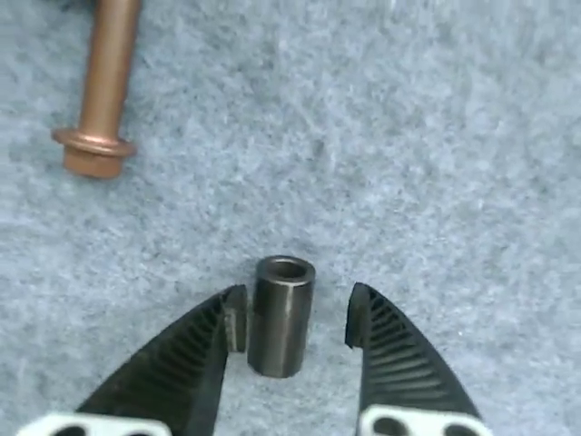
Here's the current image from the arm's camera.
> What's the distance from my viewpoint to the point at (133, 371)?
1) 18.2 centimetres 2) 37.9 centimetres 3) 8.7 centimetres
3) 8.7 centimetres
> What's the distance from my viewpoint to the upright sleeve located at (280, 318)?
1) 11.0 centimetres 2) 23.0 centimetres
1) 11.0 centimetres
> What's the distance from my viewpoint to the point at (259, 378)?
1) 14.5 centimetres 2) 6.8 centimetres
1) 14.5 centimetres
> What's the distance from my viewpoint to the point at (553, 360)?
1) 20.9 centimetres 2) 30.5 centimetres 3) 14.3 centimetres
3) 14.3 centimetres
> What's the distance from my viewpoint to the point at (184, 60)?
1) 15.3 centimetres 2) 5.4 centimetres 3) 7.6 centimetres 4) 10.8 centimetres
4) 10.8 centimetres
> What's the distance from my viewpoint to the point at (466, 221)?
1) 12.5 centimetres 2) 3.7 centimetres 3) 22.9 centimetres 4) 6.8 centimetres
1) 12.5 centimetres
